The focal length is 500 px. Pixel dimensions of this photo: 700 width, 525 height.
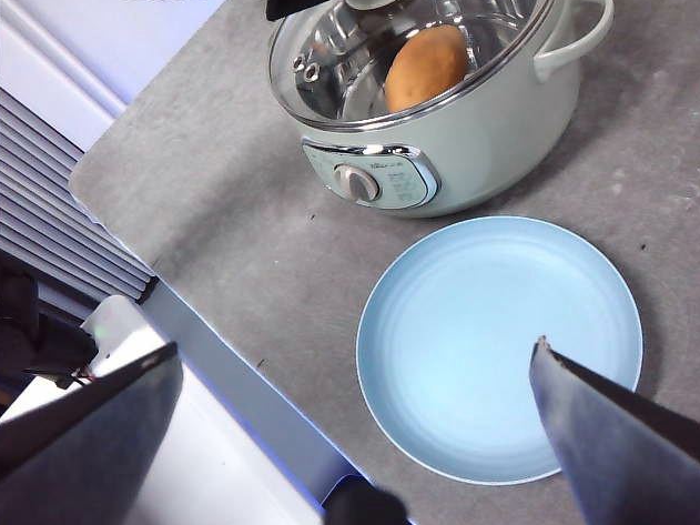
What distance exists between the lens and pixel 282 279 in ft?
1.646

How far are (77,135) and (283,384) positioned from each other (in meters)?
1.279

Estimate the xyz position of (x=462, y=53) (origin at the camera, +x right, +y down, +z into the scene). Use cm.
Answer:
(9.3, -17.3, 41.4)

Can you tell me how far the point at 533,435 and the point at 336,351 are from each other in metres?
0.172

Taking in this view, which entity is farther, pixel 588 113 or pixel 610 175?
pixel 588 113

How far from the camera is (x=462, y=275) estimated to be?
41.0cm

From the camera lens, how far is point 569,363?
0.119 meters

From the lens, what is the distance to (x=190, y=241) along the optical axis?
590 millimetres

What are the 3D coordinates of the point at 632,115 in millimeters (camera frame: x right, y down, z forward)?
(238, -123, 418)

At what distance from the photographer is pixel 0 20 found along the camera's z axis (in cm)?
117.7

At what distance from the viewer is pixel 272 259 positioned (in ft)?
1.710

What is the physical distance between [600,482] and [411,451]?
0.264m

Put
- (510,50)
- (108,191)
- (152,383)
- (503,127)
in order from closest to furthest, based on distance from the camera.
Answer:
1. (152,383)
2. (510,50)
3. (503,127)
4. (108,191)

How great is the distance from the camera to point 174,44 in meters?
1.472

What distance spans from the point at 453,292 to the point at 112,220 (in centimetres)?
49.5

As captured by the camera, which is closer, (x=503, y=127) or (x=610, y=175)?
(x=503, y=127)

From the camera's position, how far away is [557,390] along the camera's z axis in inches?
4.59

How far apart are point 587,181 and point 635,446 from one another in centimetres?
36.0

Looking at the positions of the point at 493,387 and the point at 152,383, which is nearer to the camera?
the point at 152,383

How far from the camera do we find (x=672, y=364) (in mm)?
321

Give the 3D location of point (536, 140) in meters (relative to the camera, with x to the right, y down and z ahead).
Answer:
(0.144, -0.095, 0.385)

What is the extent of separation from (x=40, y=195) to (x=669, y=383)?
154.7 cm

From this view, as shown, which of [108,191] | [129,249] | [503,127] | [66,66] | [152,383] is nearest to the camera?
[152,383]
